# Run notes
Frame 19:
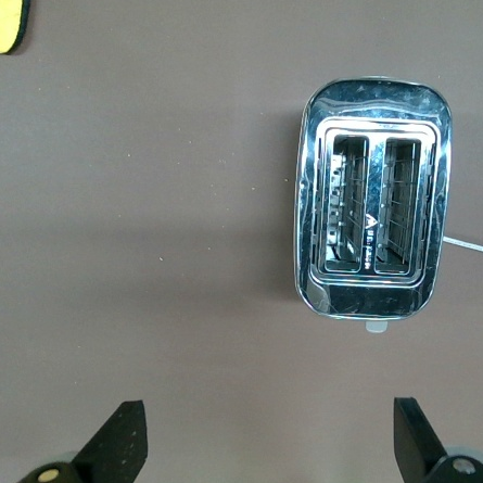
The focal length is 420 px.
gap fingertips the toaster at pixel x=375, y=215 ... 29 cm
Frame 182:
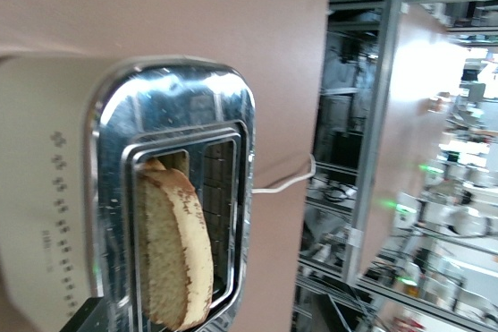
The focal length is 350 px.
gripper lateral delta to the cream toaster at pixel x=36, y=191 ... left: 11 cm
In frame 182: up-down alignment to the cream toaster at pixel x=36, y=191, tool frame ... up: 4 cm
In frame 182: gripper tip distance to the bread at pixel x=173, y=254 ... 5 cm
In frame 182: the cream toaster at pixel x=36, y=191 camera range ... 22 cm
